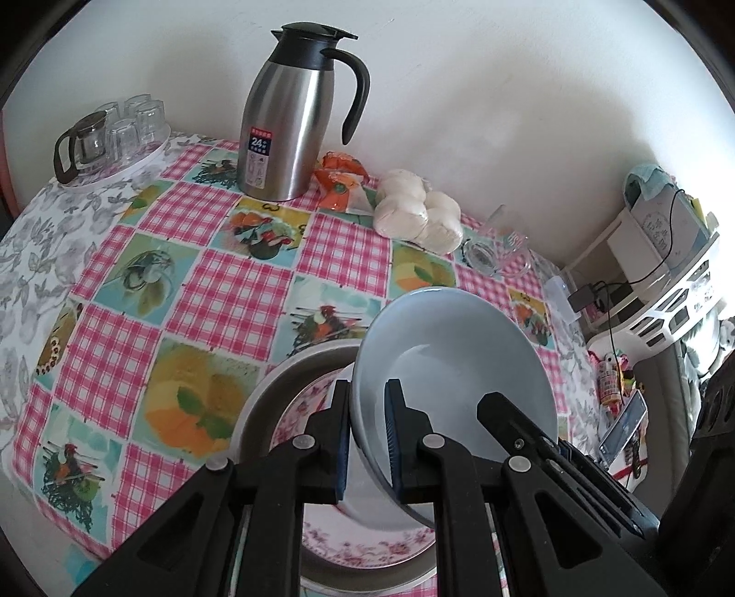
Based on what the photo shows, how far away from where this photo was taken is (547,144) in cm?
42.2

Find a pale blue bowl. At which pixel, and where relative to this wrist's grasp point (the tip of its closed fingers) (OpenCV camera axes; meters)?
[459,362], offset (0.054, -0.008, 0.025)

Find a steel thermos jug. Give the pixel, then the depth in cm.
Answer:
(285, 129), 29.5 cm

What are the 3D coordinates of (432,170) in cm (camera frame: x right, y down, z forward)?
(13.9, -30.8, 52.9)

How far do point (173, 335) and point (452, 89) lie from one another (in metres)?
0.58

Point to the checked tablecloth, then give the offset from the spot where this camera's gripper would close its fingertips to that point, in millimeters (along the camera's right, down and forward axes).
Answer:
[219, 293], offset (-165, -60, 157)

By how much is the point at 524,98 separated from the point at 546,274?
415 millimetres

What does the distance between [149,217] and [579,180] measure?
846 mm

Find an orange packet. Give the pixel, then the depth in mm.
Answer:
[339,179], 397 mm

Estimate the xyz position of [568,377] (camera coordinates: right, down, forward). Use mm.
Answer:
(387, 118, 431)

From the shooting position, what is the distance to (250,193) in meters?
0.37

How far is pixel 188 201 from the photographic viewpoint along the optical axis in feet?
1.08

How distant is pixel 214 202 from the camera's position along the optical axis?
0.35 meters

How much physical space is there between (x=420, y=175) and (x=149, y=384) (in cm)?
59.3

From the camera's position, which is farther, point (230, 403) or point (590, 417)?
point (590, 417)

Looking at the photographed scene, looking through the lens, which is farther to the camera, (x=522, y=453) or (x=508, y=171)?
(x=508, y=171)

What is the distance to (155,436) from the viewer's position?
190 millimetres

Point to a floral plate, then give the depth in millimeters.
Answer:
(367, 547), 173 millimeters

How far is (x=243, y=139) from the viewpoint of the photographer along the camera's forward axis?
0.31 m

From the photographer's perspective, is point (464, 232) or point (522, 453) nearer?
point (522, 453)

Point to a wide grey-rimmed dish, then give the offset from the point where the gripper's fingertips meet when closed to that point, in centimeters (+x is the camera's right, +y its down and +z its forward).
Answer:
(270, 386), offset (-7.2, 1.9, 6.9)

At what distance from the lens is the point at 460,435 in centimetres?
15.0

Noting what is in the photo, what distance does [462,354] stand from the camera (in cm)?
15.4
